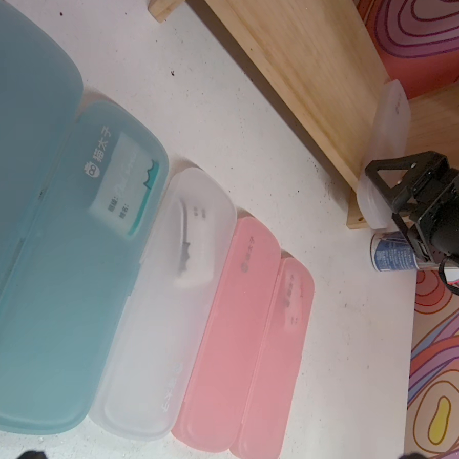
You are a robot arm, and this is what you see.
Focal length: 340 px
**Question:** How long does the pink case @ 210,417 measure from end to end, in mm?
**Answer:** 216 mm

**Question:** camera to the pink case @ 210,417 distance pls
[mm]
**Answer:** 315 mm

